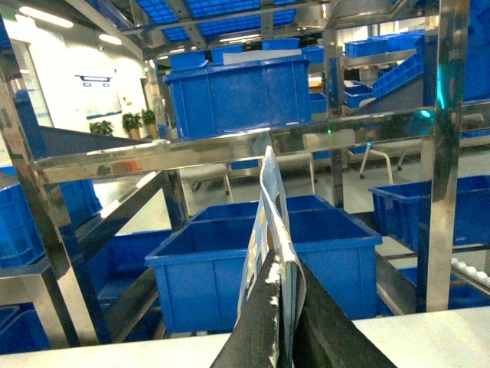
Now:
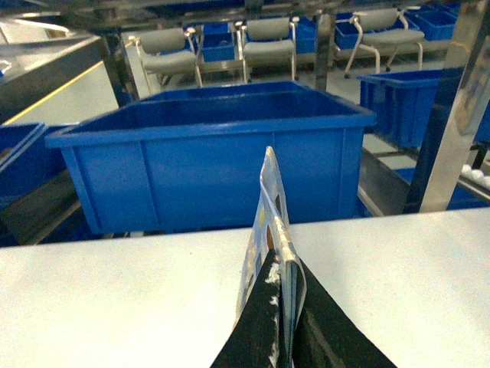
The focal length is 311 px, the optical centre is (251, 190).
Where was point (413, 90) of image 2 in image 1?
[415, 204]
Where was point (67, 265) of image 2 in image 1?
[160, 358]
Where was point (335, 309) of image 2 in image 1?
on the gripper
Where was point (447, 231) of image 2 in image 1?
[449, 327]
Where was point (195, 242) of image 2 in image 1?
hidden
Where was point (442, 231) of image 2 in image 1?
[445, 327]
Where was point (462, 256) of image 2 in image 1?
[462, 347]
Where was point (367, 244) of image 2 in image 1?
[386, 338]
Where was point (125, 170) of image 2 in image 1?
[198, 282]
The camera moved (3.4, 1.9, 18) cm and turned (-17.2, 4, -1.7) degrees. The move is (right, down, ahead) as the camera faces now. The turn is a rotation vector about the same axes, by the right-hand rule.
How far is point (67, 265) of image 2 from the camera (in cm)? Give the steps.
Same point in image 1: (160, 358)
Lens distortion: small
With the camera's turn undone = (160, 358) rotated by (17.2, -4, 1.7) degrees = (143, 251)
Parallax in x = 143 − 67 = 76 px
Pixels from centre = 143 − 251 = -108 px
Depth = (focal length × move right − pixels from centre × move ahead) ÷ parallax = (311 × 3.4 − (-108) × 18) ÷ 76 = (1057.4 − (-1944)) ÷ 76 = 3001.4 ÷ 76 = 39.5 cm
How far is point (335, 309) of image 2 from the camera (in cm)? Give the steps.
Same point in image 1: it moves with the camera, so can't triangulate
Depth ≈ 7.2 cm
